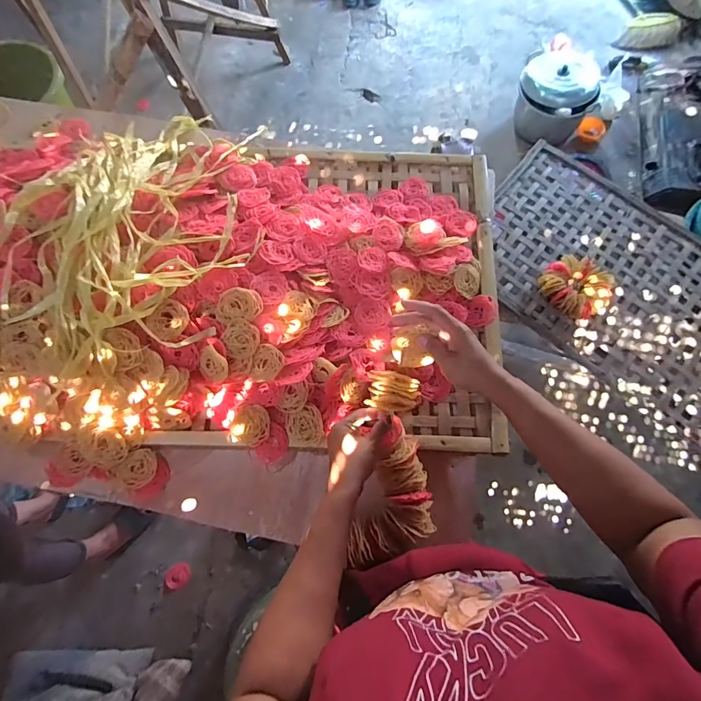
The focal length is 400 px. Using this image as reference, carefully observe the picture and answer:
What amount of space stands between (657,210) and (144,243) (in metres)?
1.532

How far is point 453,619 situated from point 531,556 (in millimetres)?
1151

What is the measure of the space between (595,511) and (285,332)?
1.564ft

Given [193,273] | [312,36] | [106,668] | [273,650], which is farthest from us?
[312,36]

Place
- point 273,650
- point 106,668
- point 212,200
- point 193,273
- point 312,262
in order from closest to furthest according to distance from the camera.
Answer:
point 273,650
point 193,273
point 312,262
point 212,200
point 106,668

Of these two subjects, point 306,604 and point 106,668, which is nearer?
point 306,604

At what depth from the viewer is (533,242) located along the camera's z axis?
128.4 centimetres

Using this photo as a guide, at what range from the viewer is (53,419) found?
2.140 ft

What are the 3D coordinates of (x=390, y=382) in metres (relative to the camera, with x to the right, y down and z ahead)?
(0.054, 0.044, 0.541)

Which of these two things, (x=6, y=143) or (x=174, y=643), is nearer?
(x=6, y=143)

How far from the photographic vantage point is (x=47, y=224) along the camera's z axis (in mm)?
694

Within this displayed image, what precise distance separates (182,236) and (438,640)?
0.686 metres

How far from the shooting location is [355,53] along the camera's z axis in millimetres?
2126

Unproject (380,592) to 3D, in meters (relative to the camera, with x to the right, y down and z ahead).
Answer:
(0.036, 0.295, 0.489)

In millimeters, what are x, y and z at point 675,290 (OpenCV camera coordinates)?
(986, -183, 1211)

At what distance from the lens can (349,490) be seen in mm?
469

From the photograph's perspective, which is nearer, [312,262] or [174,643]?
[312,262]

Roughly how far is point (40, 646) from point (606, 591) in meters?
1.674

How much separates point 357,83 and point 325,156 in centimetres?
149.3

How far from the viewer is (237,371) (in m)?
0.648

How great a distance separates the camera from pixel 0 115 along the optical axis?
2.969 feet

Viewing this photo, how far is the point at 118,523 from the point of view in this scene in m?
1.339

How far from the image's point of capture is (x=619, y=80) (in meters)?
1.898
